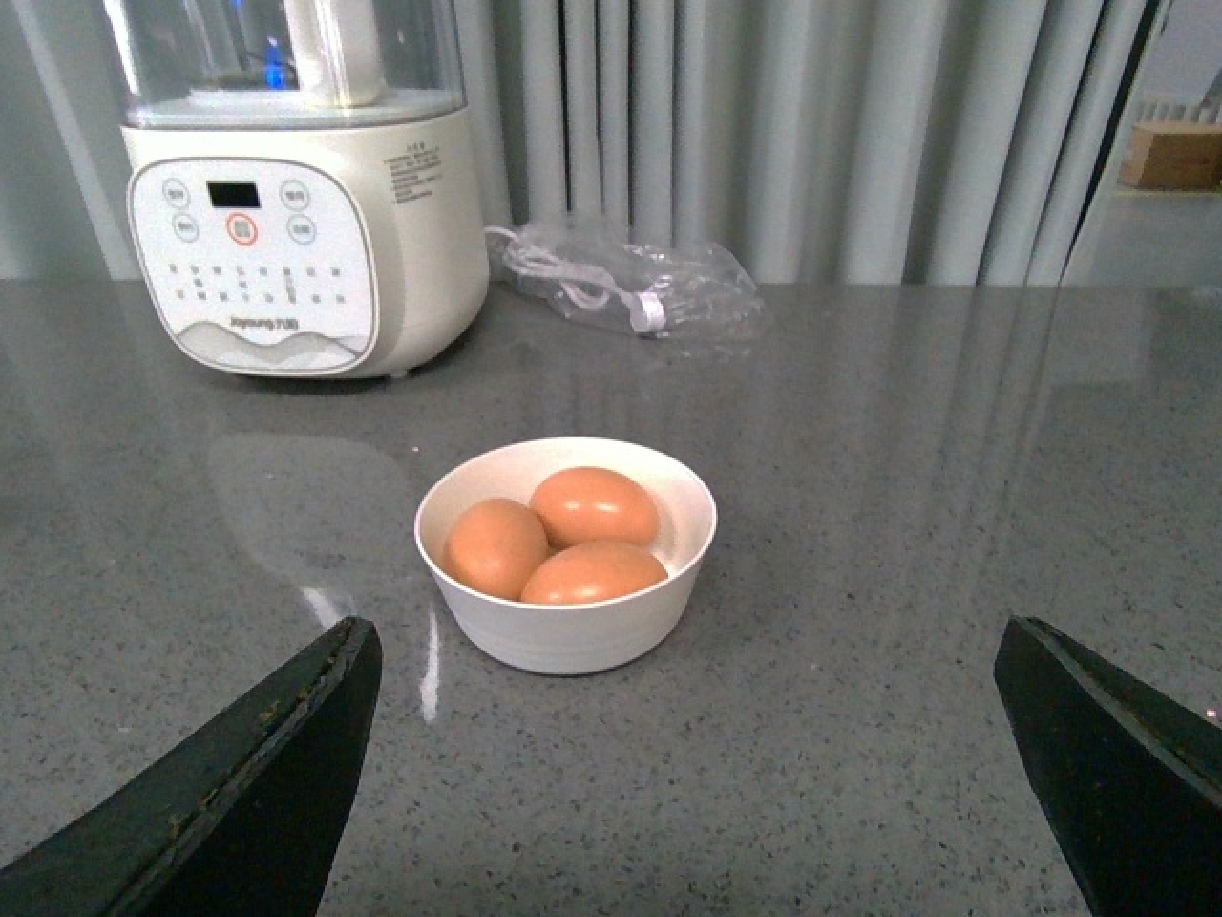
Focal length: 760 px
### Placing ten identical items end to end, which would make the longer row: ten of the white bowl seen at 604,635 or the egg seen at 596,572?
the white bowl

### Which one is the better candidate to be covered up by placing the other over it, the white bowl seen at 604,635 or the egg seen at 596,572?
the egg

